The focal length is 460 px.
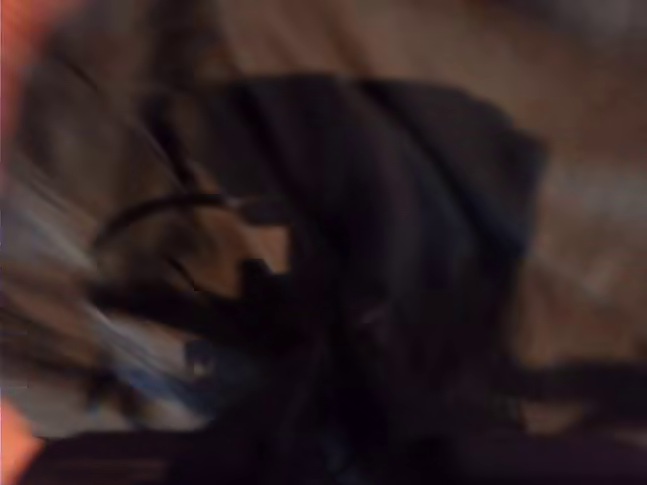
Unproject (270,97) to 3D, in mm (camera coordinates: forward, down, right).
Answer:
(140, -44, -18)

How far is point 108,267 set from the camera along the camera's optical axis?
0.150 metres

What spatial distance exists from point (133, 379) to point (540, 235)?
13.1 cm

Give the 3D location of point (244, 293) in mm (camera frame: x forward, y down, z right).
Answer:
(139, 16, -26)

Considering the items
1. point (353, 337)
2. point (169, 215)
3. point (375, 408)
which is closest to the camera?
point (375, 408)

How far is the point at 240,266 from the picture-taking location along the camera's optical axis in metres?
0.142

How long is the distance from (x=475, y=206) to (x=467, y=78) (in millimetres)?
37

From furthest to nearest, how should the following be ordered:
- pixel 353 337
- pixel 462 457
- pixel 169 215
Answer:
pixel 169 215, pixel 353 337, pixel 462 457

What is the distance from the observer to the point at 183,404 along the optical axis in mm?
145

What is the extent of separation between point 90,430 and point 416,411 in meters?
0.127

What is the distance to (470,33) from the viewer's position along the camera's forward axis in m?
0.134

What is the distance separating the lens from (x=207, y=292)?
143 mm

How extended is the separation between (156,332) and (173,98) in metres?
0.074

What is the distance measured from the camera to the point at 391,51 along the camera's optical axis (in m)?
0.137

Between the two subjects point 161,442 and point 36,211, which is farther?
point 36,211

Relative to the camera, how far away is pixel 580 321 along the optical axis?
0.421ft

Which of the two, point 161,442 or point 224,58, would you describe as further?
point 224,58

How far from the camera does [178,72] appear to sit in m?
0.145

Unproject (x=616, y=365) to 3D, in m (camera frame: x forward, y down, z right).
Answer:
(0.127, 0.034, 0.079)

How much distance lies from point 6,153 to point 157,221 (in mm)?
56

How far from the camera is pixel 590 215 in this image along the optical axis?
0.415 ft

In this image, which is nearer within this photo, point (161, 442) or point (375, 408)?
point (161, 442)
